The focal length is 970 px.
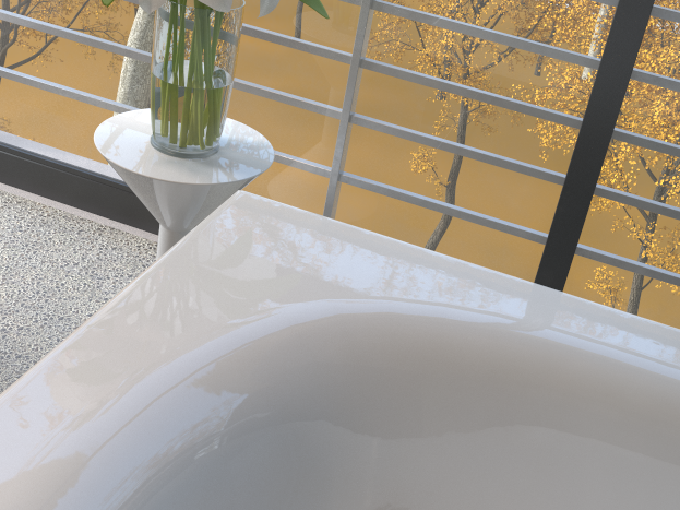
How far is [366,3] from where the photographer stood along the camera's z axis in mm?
5468

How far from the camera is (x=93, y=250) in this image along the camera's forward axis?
7.32ft

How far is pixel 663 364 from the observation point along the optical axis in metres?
1.27

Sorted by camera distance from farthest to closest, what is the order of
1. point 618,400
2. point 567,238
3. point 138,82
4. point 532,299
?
point 138,82 → point 567,238 → point 532,299 → point 618,400

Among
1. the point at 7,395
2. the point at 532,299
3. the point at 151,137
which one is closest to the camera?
the point at 7,395

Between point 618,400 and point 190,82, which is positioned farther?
point 190,82

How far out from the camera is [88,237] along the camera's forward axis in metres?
2.28

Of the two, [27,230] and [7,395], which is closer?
[7,395]

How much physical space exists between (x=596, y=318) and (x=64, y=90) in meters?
5.58

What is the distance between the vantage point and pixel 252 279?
1.28 m

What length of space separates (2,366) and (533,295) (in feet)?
3.35

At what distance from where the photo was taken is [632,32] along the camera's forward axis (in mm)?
1751

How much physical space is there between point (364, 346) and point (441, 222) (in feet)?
199

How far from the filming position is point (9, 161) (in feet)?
7.85

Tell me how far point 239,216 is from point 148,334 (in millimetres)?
329

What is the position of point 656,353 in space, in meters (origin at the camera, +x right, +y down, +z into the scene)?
(0.42, 0.13, 1.29)

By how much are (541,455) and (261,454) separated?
37 centimetres

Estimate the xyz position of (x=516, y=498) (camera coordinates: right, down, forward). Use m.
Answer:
(0.23, 0.32, 1.27)

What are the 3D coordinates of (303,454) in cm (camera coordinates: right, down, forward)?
(-4, 24, 119)

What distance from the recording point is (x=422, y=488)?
1.27m

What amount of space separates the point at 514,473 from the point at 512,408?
9 centimetres

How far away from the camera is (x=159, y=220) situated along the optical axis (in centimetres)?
170

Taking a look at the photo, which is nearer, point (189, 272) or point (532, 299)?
point (189, 272)
